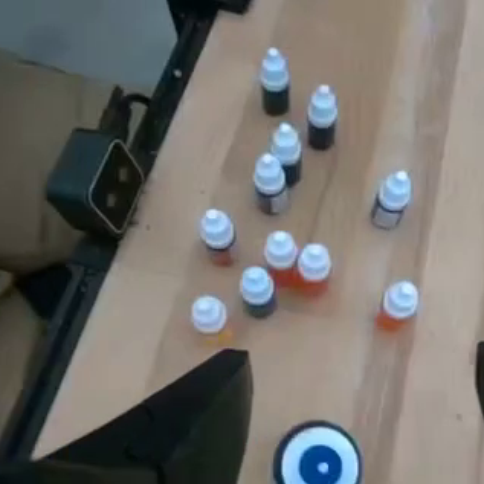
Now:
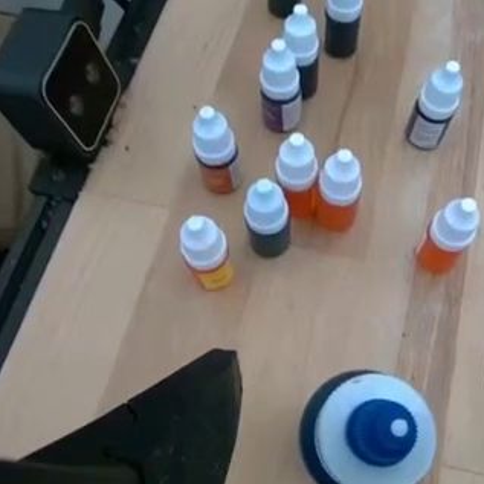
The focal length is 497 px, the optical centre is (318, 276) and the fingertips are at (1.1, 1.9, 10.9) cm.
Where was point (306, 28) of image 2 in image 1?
[289, 140]
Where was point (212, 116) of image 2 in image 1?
[216, 217]
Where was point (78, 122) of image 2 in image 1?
[112, 212]
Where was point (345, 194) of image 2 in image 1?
[318, 274]
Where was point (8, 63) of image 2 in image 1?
[63, 175]
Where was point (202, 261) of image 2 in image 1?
[208, 329]
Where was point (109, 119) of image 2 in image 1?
[134, 205]
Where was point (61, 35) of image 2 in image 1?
[103, 153]
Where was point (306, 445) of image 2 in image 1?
[276, 473]
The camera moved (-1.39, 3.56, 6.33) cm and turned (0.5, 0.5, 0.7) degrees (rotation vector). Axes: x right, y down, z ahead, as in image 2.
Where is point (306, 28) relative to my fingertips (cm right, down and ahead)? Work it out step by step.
Same point in image 1: (289, 140)
Lens distortion: small
Corrected for the turn = (289, 140) rotated by (-0.5, -0.5, -0.7) degrees = (283, 145)
Shift in y = 145 - 28 = 117 px
Pixels from centre = 145 - 276 = -131 px
Depth = (focal length * move down - pixels from centre * move ahead) / shift = (497 * 3.56 - (-131) * 6.33) / 117 = (1769.32 - (-829.23)) / 117 = 2598.55 / 117 = 22.2 cm
Right of the camera = (x - centre x) * depth / focal length = (306 - 318) * 22.2 / 497 = -0.5 cm
Down from the camera = (y - centre y) * depth / focal length = (28 - 276) * 22.2 / 497 = -11.1 cm
From the fingertips = (right, down, depth) - fingertips = (-0.5, -11.1, 22.2) - (1.1, 1.9, 10.9) = (-1.6, -13.0, 11.3) cm
Would the fingertips close on that exact spot? no
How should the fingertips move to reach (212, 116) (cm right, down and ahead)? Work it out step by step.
Same point in image 1: (216, 217)
Lens distortion: small
Corrected for the turn = (216, 217) rotated by (-0.5, -0.5, -0.7) degrees = (211, 223)
Shift in y = 223 - 116 = 107 px
Pixels from centre = 223 - 276 = -53 px
Depth = (focal length * move down - pixels from centre * move ahead) / shift = (497 * 3.56 - (-53) * 6.33) / 107 = (1769.32 - (-335.49)) / 107 = 2104.81 / 107 = 19.7 cm
Right of the camera = (x - centre x) * depth / focal length = (212 - 318) * 19.7 / 497 = -4.2 cm
Down from the camera = (y - centre y) * depth / focal length = (116 - 276) * 19.7 / 497 = -6.3 cm
From the fingertips = (right, down, depth) - fingertips = (-4.2, -6.3, 19.7) - (1.1, 1.9, 10.9) = (-5.3, -8.2, 8.8) cm
Would the fingertips close on that exact spot? no
